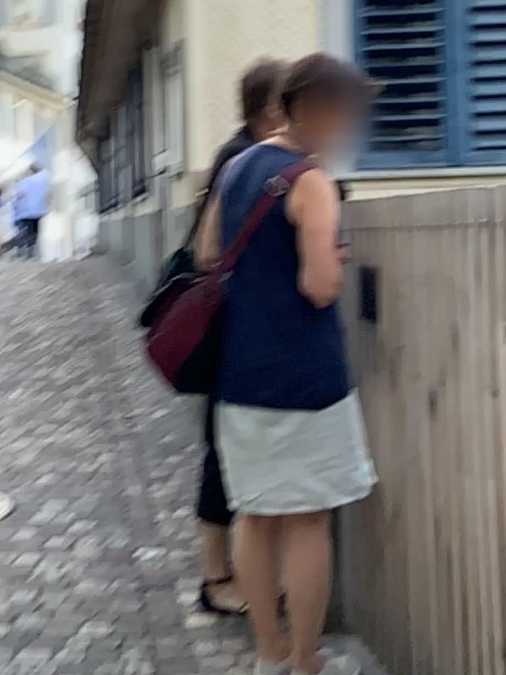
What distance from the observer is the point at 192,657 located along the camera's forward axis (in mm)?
3717

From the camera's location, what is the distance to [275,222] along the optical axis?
338cm

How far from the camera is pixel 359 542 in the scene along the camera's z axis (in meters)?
3.76

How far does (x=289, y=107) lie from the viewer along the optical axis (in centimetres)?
342

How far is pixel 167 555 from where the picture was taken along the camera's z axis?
459 cm

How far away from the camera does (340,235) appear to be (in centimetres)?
338

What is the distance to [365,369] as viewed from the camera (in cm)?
346

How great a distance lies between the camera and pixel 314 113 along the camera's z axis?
3.40 metres
